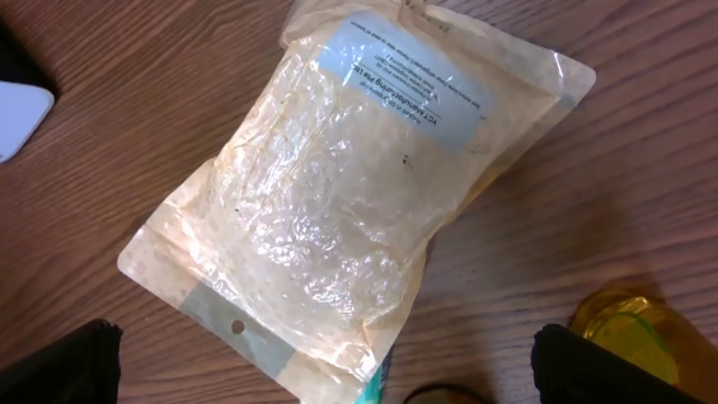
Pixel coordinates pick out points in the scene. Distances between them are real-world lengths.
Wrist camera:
The distance from point x=608, y=376 to point x=117, y=234 is 30.9 cm.
Out of point x=658, y=322 and point x=117, y=234, the one further from the camera is point x=117, y=234.
From where the picture was taken, point x=249, y=127 is about 18.8 cm away.
Along the camera's viewing axis, point x=608, y=376 is 7.5 cm out.
